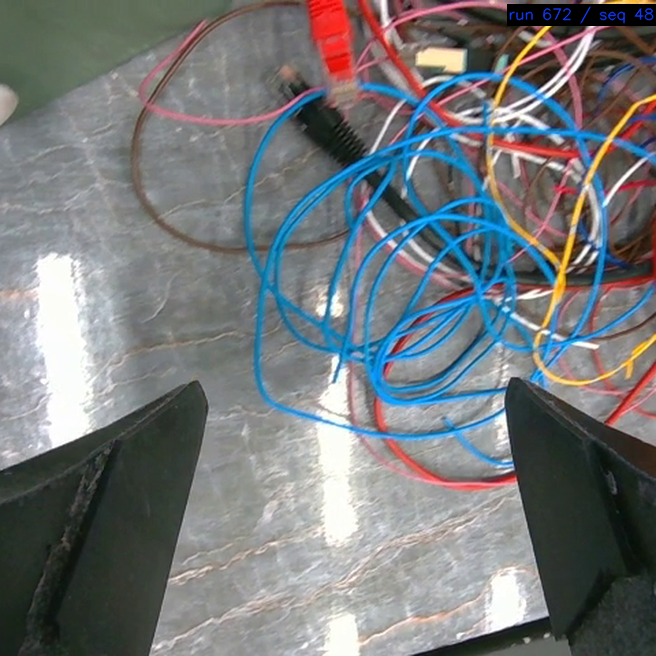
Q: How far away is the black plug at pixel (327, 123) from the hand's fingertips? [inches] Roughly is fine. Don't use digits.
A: four inches
